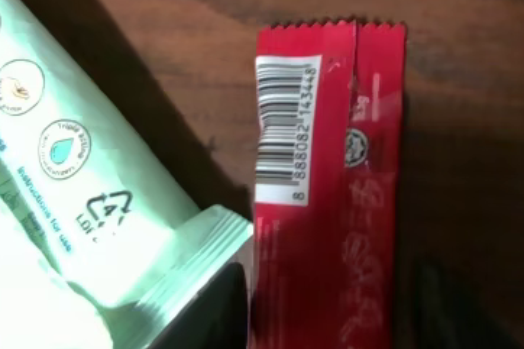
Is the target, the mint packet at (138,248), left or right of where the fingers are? left
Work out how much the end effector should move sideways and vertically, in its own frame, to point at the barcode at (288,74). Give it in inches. left by 0.3 in, then up by 1.5 in
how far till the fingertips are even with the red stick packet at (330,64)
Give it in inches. 1.0 in
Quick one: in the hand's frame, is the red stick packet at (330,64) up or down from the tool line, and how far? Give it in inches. up by 1.6 in
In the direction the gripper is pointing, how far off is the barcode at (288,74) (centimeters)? 2.7 cm
